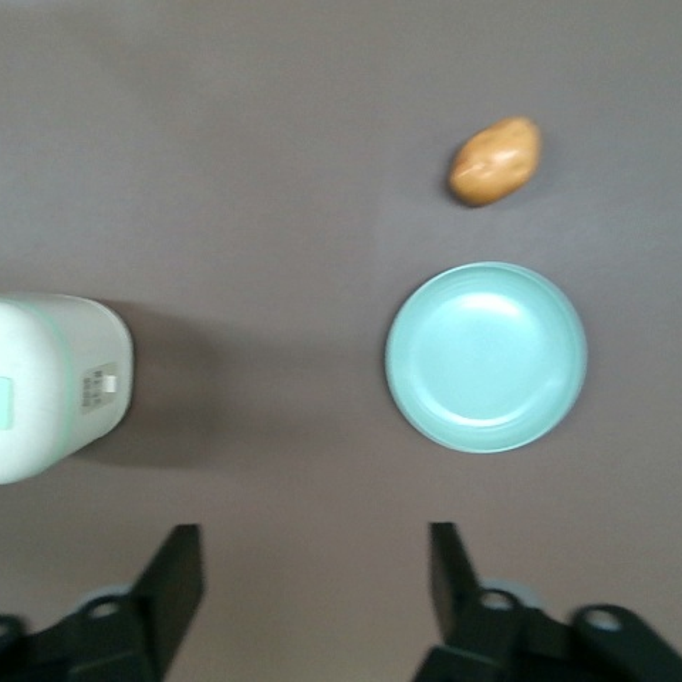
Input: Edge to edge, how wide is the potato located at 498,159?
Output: 6.4 centimetres
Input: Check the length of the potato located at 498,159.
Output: 9.4 centimetres
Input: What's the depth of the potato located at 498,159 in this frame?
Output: 50.9 centimetres
